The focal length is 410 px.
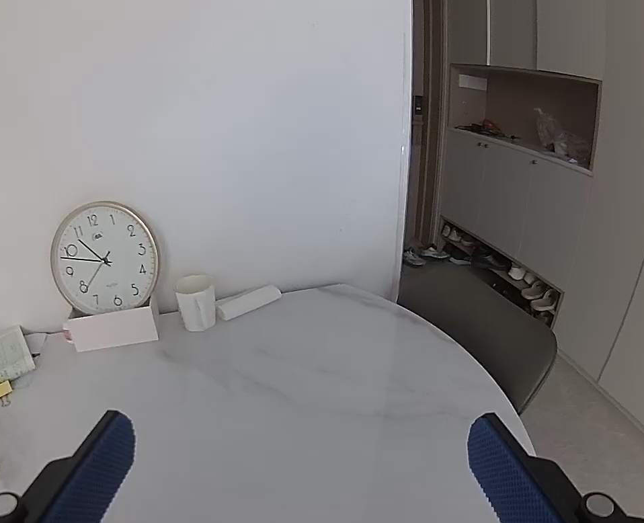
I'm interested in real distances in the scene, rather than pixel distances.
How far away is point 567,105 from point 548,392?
144.0cm

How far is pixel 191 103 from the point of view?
76.2cm

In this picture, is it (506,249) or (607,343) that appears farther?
(506,249)

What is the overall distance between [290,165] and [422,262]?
2.062 m

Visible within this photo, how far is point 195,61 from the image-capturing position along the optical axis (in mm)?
728

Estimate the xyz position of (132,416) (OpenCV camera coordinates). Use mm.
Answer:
(-319, 256, 612)

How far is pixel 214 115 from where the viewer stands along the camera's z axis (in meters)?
0.790

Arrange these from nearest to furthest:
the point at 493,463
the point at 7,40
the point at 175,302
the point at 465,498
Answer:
the point at 493,463, the point at 465,498, the point at 7,40, the point at 175,302

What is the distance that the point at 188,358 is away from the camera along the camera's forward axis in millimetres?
761

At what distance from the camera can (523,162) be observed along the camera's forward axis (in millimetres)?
2009

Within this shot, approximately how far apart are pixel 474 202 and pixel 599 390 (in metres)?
1.354

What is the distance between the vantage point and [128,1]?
628mm

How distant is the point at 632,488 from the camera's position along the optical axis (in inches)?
43.80

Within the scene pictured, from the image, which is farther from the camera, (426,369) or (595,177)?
(595,177)

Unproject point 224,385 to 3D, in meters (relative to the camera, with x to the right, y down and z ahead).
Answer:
(-0.173, 0.218, 0.696)

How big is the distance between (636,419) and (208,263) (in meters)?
1.901

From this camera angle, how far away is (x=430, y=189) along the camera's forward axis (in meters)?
2.855

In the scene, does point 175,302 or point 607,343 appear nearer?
point 175,302

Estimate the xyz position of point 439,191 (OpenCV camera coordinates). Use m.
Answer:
(0.821, -0.503, 2.811)

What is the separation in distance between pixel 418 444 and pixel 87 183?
78.7cm

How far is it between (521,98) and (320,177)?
6.059ft

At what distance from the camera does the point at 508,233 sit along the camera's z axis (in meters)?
2.217

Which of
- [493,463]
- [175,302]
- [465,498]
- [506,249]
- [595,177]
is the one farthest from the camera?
[506,249]
